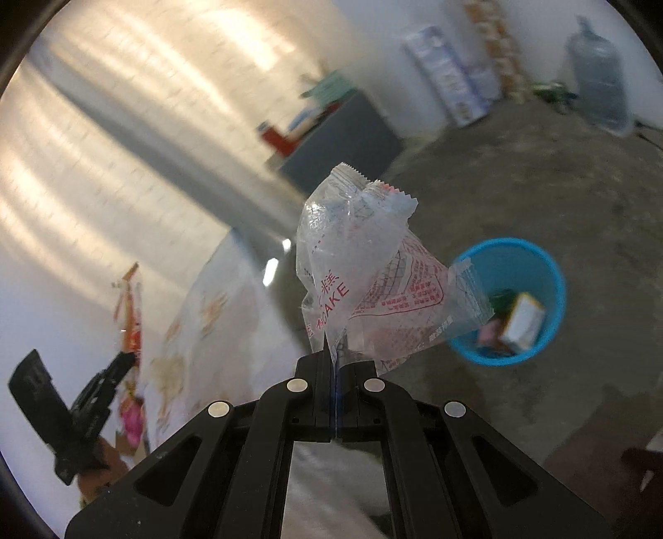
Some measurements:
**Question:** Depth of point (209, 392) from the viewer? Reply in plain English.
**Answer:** The distance between the lens and point (209, 392) is 32.8 cm.

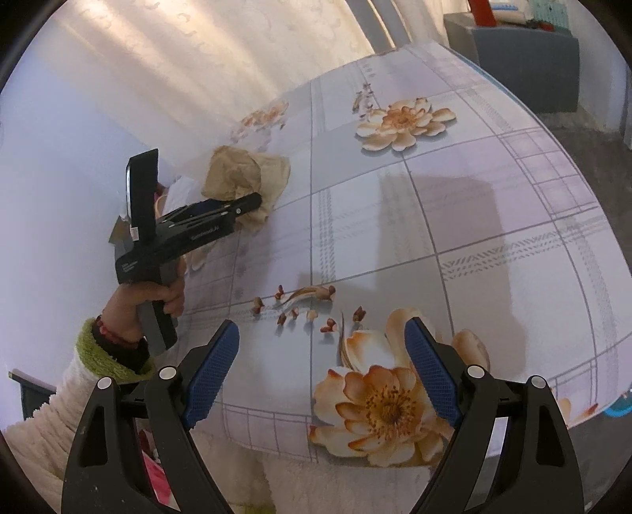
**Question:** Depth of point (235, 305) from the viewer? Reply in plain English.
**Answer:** The distance between the lens and point (235, 305) is 22.8 cm.

